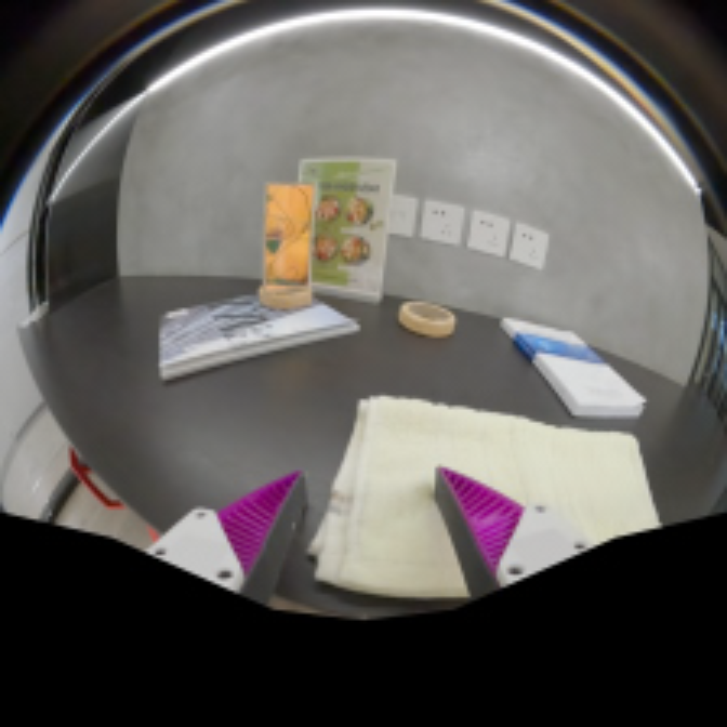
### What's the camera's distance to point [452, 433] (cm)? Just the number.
23.7

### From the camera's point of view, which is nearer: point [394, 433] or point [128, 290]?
point [394, 433]

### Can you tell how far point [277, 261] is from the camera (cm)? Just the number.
44.5

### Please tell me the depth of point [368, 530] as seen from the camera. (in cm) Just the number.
15.3

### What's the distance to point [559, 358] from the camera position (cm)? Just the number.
40.7

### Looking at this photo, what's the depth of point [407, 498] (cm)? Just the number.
17.8

